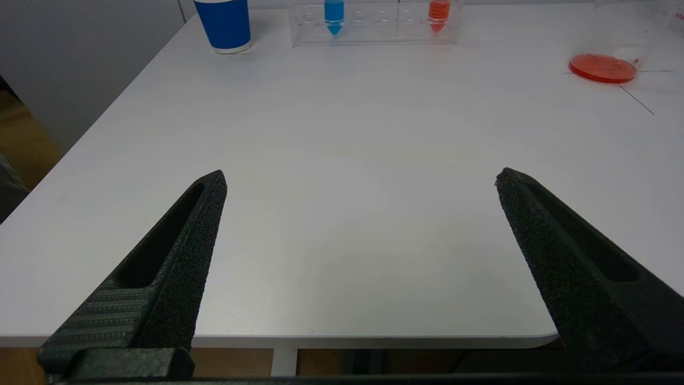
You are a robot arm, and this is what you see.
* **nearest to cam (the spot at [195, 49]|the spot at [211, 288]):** the spot at [211, 288]
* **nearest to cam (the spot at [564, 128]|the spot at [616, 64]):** the spot at [564, 128]
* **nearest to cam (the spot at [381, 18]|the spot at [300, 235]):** the spot at [300, 235]
